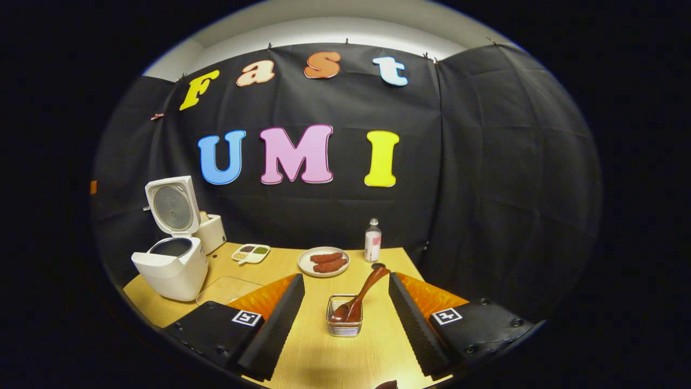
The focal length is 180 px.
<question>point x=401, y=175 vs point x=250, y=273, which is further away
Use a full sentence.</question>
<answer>Ranking point x=401, y=175 and point x=250, y=273 by depth, the farther comes out as point x=401, y=175.</answer>
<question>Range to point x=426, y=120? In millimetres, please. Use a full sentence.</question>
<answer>The distance between the lens and point x=426, y=120 is 843 mm.</answer>
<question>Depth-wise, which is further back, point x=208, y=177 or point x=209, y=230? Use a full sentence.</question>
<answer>In this photo, of point x=208, y=177 and point x=209, y=230, the more distant one is point x=208, y=177.</answer>
